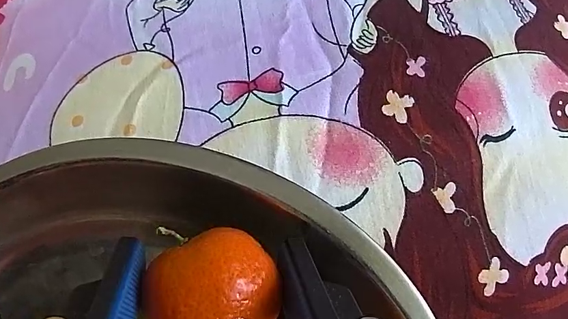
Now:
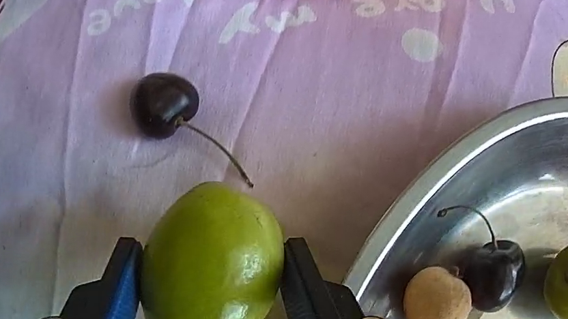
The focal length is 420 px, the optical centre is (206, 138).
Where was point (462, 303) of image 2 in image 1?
out of view
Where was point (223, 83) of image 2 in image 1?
out of view
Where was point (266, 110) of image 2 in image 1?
out of view
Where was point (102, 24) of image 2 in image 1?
out of view
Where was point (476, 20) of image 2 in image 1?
out of view
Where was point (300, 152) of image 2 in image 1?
out of view
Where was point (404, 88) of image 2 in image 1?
out of view
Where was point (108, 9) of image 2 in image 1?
out of view
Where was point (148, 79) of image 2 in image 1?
out of view
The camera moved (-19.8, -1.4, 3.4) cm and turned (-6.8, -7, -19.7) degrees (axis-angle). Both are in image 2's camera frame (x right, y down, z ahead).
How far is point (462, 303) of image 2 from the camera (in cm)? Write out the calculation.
Match in image 1: out of view, so can't triangulate
Depth ~ 11.7 cm
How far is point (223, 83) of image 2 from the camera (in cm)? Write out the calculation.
Match in image 1: out of view, so can't triangulate
Depth ~ 17.8 cm
